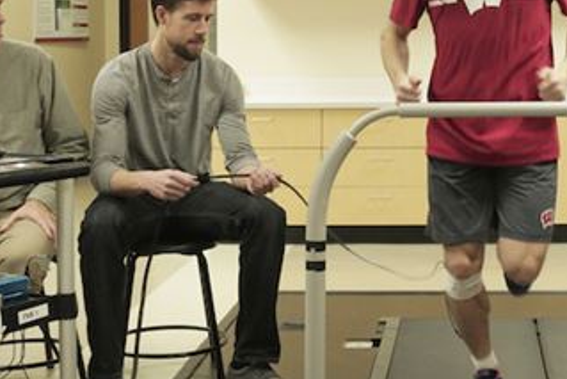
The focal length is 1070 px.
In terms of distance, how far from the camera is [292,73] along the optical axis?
606cm

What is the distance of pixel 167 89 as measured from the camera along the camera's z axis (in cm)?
323

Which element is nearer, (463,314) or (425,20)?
(463,314)

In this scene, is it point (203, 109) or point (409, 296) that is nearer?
point (203, 109)

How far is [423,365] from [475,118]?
1101mm

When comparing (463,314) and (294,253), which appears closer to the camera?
(463,314)

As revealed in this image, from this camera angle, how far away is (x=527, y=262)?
2.73m

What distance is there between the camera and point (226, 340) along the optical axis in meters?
3.78

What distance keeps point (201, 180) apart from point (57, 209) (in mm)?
585

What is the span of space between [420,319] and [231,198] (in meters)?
1.17

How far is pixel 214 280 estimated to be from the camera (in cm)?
500

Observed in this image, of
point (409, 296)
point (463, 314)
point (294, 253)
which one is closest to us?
point (463, 314)

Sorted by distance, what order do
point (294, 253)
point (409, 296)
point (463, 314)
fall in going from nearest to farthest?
point (463, 314) → point (409, 296) → point (294, 253)

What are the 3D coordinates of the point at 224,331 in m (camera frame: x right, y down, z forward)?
(-0.21, 0.50, 3.87)

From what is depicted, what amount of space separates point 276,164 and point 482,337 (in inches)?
113

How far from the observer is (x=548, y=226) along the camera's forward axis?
108 inches

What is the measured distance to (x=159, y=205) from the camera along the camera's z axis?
3.12 metres

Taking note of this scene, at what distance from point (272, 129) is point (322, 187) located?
3.09 m

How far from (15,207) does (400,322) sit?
1.52 m

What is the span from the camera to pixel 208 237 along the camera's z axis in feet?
10.3

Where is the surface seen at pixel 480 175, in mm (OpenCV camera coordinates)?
(514, -37, 2777)

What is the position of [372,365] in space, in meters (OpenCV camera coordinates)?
(0.28, 0.56, 3.44)

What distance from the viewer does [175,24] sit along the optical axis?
10.1ft
